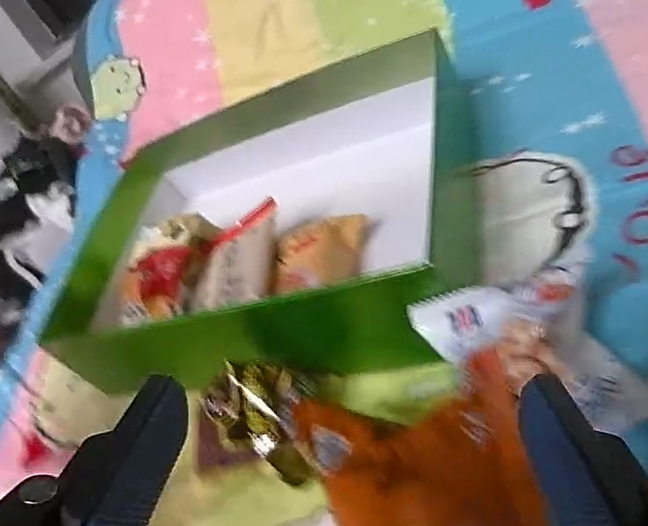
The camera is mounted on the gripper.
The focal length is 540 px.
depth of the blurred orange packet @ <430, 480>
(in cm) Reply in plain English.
The camera is 16.0cm from the blurred orange packet @ <430, 480>.
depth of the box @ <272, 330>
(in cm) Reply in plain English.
The camera is 24.3cm from the box @ <272, 330>.
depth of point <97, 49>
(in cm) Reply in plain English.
The camera is 58.2cm from point <97, 49>.
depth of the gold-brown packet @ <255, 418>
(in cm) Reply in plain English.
The camera is 22.9cm from the gold-brown packet @ <255, 418>.
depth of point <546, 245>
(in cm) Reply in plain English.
The camera is 25.8cm from point <546, 245>.
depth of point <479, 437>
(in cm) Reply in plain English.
The camera is 17.0cm from point <479, 437>.
